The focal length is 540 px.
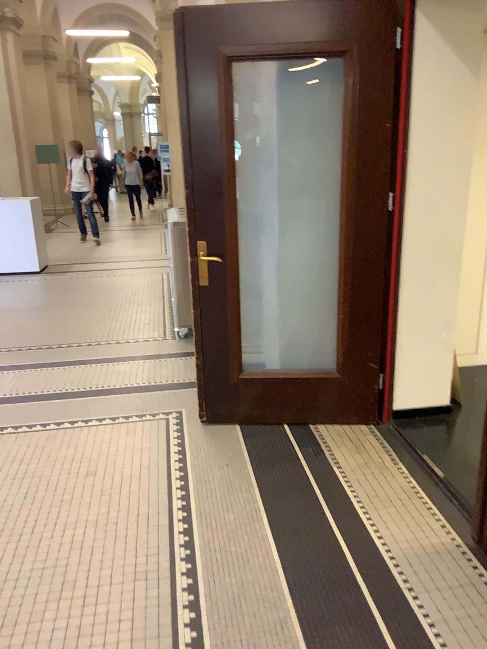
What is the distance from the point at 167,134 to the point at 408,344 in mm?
1705

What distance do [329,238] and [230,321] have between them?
0.73 m

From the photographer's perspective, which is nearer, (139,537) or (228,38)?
(139,537)

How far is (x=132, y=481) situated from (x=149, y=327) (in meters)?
2.41

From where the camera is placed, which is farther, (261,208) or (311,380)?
(261,208)

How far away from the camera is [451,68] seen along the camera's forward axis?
102 inches

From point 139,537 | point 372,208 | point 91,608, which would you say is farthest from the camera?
point 372,208

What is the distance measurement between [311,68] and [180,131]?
738 mm

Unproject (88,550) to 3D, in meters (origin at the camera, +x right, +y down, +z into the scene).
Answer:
(-0.63, 0.92, 2.18)

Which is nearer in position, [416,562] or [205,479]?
[416,562]

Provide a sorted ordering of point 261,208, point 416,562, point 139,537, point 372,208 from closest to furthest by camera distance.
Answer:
point 416,562 < point 139,537 < point 372,208 < point 261,208

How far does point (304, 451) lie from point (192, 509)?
739 millimetres

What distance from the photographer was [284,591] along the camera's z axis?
6.40ft

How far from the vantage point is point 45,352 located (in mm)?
4391

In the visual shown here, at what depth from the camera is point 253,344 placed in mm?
3779

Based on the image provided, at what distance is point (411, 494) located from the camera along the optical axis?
2.46 metres

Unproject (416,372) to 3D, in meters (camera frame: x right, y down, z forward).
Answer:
(0.97, 0.28, 3.04)

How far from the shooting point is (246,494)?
2.51m

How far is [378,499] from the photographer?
2443 mm

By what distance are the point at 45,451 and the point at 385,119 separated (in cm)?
246

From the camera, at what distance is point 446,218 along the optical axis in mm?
2799

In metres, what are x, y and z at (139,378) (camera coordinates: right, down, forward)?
(-0.75, 0.40, 3.88)

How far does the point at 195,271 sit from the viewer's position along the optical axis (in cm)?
287
